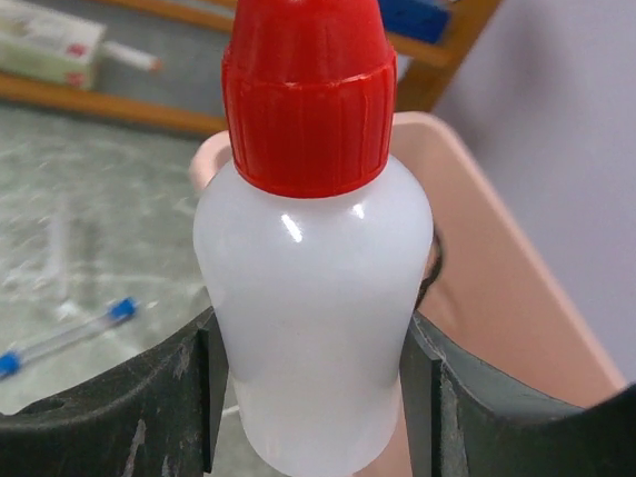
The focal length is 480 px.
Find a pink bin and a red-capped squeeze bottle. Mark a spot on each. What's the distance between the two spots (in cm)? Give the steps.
Pink bin: pixel (498, 305), depth ≈ 37.4 cm
Red-capped squeeze bottle: pixel (311, 229), depth ≈ 9.8 cm
Gap in the image plane ≈ 13.7 cm
Depth gap = 37.4 − 9.8 = 27.6 cm
Distance = √(gap in the image plane² + depth gap²) = √(13.7² + 27.6²) = 30.8 cm
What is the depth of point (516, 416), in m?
0.061
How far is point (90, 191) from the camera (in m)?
0.420
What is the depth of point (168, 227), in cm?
42.8
